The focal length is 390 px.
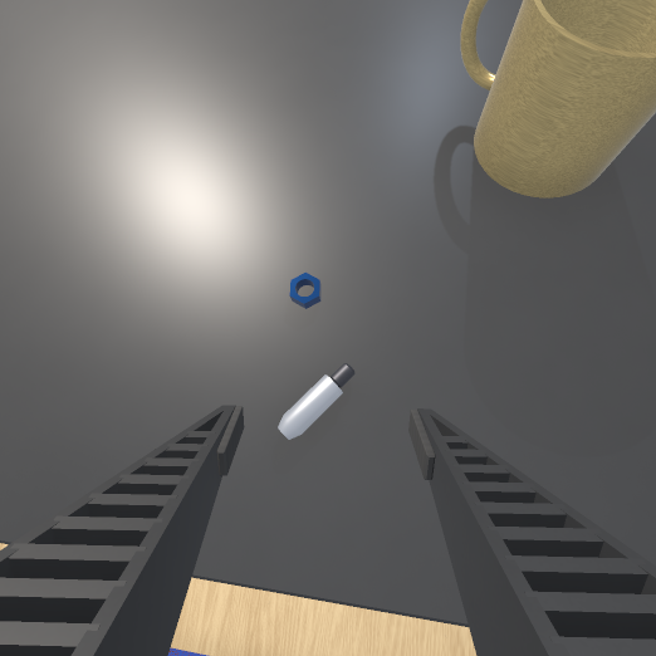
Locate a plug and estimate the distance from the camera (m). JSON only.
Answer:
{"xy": [314, 402], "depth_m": 0.223}

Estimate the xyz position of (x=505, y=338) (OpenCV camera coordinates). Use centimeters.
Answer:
(11.0, 0.6, 24.1)

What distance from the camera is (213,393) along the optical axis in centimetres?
24.5

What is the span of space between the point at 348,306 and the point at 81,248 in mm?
205

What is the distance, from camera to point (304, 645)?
0.751 meters

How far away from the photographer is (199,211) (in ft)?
0.938

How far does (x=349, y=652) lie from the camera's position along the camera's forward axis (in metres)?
0.742

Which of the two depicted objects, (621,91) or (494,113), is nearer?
(621,91)

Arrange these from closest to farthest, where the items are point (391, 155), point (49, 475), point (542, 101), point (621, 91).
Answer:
point (621, 91)
point (542, 101)
point (49, 475)
point (391, 155)

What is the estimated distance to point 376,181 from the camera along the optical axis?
0.923 ft

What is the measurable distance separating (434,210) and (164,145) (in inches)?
8.66

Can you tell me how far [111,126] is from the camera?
1.042 feet

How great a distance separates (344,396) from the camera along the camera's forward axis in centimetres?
23.8

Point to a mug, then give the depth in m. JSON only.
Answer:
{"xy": [568, 79], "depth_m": 0.190}

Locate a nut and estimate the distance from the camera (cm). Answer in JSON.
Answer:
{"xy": [300, 283], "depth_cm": 25.6}

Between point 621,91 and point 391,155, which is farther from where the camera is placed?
point 391,155

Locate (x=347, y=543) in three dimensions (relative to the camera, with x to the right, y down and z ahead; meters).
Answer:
(0.011, 0.118, 0.215)

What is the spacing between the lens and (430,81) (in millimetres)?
305

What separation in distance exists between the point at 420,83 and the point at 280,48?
126 millimetres

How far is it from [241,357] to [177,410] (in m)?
0.051
